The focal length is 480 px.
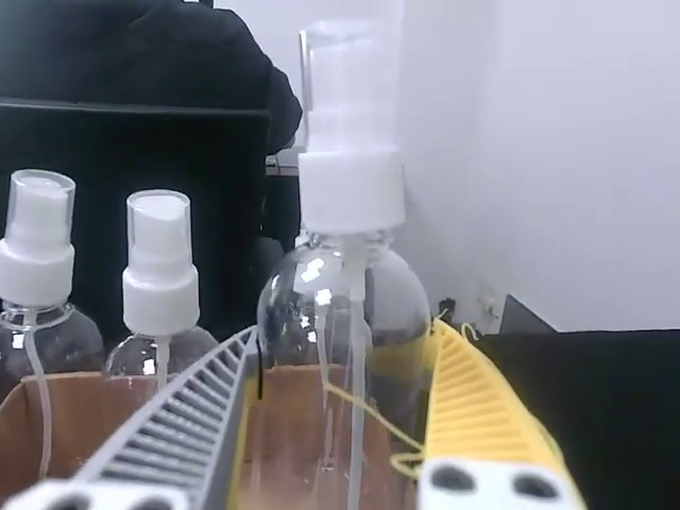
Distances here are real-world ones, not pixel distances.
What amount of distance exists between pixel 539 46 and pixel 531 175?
0.28 m

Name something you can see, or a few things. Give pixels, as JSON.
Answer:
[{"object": "box wall", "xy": [58, 426]}]

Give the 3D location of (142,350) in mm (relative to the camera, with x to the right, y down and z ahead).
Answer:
(-62, 34, 162)

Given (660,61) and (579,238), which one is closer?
(660,61)

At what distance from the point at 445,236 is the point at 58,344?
1546 millimetres

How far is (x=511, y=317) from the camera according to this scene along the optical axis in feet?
4.27

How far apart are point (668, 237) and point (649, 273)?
79mm

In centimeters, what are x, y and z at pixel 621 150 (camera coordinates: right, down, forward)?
(52.8, -17.7, 87.2)

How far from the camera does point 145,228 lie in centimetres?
14.6

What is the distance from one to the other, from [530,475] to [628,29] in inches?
37.43

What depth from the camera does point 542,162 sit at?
1.10 m

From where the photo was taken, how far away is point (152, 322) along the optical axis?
15.5 centimetres

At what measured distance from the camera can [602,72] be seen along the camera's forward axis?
877mm

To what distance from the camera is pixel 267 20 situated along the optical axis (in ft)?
4.58

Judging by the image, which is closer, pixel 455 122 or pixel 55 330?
pixel 55 330

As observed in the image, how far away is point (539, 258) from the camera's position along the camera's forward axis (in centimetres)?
116.9

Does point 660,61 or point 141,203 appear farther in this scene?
point 660,61

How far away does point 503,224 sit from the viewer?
131.1 cm
